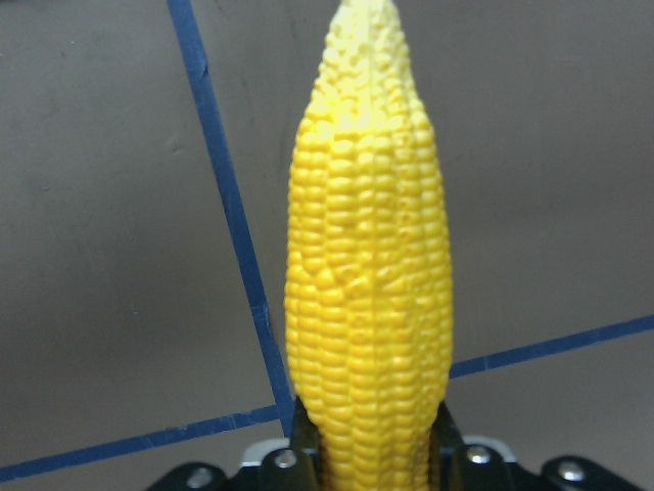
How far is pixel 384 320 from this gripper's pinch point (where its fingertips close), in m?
0.06

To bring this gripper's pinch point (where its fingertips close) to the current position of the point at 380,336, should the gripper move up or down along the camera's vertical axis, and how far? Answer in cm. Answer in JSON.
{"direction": "up", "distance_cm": 3.5}

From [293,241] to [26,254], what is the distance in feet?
0.61

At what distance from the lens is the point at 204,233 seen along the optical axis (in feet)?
0.81

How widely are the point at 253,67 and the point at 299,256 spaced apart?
14.0 cm

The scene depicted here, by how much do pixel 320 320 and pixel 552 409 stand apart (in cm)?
23.6

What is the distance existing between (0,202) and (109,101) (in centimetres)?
7.5

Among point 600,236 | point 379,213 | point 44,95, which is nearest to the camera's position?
point 379,213

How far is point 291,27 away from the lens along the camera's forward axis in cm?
22.5

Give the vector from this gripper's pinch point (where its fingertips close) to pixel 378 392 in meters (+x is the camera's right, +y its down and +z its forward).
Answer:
(0.000, -0.020, -0.038)

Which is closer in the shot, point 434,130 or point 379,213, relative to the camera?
point 379,213

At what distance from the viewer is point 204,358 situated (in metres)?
0.26

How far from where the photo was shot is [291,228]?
0.12 m

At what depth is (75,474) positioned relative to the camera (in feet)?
0.90

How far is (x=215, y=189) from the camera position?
0.24 meters

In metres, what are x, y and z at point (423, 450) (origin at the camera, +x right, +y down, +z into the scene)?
(0.026, 0.057, 0.132)

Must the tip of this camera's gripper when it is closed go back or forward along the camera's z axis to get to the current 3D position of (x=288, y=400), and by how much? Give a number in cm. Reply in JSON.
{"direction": "forward", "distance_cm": 11.5}

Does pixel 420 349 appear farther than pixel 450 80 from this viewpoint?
No

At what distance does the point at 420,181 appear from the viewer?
111 mm

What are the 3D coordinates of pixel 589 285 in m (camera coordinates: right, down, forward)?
(0.150, 0.024, 0.275)

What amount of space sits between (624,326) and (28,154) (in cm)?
34.2

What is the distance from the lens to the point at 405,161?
10.9 centimetres

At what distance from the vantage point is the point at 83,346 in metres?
0.26

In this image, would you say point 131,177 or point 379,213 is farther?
point 131,177

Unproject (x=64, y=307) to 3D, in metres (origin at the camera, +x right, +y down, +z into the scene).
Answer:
(-0.141, 0.033, 0.249)

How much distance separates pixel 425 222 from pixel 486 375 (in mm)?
202

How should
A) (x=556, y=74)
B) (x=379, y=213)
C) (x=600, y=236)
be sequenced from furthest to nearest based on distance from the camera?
(x=600, y=236)
(x=556, y=74)
(x=379, y=213)
